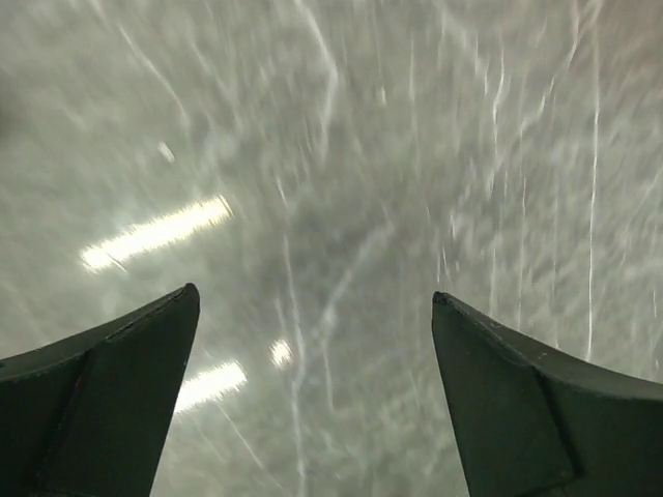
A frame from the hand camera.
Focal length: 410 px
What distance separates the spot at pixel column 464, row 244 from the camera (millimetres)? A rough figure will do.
357 mm
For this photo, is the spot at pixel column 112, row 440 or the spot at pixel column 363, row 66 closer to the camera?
the spot at pixel column 112, row 440
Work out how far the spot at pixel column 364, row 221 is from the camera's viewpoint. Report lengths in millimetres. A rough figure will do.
338 mm
